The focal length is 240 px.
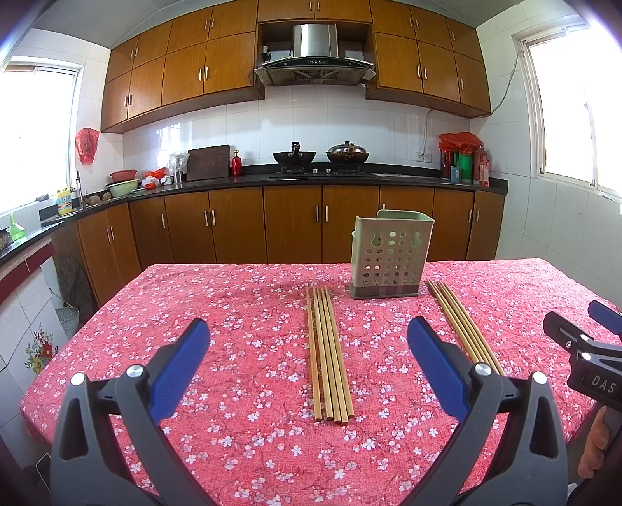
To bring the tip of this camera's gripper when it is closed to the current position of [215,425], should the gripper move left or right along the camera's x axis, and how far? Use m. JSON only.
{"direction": "left", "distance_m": 0.091}

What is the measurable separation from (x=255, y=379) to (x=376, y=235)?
26.7 centimetres

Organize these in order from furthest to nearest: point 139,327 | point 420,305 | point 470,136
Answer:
1. point 470,136
2. point 420,305
3. point 139,327

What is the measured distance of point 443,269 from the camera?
511 millimetres

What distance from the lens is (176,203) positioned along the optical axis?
4.961 feet

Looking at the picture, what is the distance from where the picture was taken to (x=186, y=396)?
0.20m

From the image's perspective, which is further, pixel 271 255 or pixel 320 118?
pixel 320 118

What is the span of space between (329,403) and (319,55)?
2016mm

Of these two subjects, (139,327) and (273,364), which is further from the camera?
(139,327)

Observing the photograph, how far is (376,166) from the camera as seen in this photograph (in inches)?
77.86

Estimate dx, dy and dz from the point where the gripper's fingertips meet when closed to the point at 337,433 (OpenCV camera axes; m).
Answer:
(0.026, 0.133, 0.046)

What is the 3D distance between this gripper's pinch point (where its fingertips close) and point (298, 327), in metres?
0.22

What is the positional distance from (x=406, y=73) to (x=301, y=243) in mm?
1587

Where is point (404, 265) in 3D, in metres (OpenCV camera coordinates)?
(0.162, 0.019, 0.386)

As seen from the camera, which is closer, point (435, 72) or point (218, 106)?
point (435, 72)

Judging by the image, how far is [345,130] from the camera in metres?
1.87

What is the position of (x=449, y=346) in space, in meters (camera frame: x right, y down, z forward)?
(0.056, 0.037, 0.079)

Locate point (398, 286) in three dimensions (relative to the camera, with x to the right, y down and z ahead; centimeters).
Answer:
(15.8, 5.7, 40.2)

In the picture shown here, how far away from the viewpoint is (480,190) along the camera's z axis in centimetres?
146.7

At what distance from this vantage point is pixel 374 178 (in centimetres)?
151.5

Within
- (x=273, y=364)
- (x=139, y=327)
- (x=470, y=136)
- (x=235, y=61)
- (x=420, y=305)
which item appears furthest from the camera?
(x=470, y=136)

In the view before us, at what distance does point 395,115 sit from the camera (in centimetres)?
181.1

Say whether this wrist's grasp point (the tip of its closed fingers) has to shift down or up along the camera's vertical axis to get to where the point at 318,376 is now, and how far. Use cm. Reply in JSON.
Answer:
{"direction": "down", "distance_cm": 10.5}

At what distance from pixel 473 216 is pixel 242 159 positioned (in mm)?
2006

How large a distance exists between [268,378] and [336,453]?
119 millimetres

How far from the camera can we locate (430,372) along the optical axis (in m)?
0.08

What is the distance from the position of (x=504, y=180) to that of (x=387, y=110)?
1.21 metres
